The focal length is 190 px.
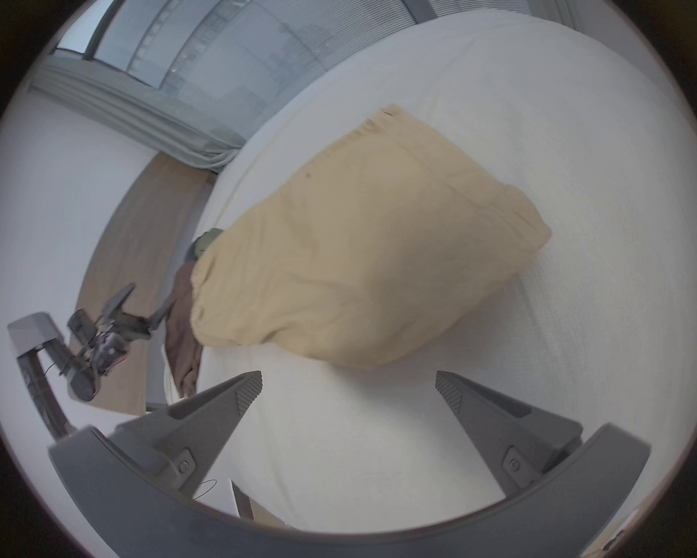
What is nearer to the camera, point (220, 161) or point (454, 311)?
point (454, 311)

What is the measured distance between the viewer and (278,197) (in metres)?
0.261

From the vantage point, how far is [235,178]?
0.614m

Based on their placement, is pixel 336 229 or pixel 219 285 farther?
pixel 219 285

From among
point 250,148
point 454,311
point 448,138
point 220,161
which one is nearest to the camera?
point 454,311

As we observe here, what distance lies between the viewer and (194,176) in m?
0.919

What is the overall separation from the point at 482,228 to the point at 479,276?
0.033 meters

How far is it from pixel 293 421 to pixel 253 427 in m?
0.080

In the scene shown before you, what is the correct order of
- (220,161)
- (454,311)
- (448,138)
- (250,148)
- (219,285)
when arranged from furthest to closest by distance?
(220,161) → (250,148) → (219,285) → (448,138) → (454,311)

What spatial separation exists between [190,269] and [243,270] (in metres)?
0.360

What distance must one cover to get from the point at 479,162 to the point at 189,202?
1.347 m

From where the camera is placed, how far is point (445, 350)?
0.101 meters

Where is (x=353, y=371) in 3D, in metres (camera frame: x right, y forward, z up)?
(0.005, 0.132, -0.068)

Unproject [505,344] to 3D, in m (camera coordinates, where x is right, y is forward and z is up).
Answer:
(0.088, 0.082, -0.036)

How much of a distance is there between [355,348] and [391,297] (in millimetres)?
46

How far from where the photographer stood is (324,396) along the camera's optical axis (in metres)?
0.139

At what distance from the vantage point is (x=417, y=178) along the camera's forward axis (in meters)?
0.145

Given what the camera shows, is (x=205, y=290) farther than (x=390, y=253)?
Yes

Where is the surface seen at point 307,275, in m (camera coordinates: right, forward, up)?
(-0.040, 0.186, 0.004)

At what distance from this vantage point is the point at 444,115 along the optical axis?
14.5 centimetres

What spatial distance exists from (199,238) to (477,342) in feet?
2.213

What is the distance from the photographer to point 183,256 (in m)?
0.801

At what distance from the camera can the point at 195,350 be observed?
0.336 meters
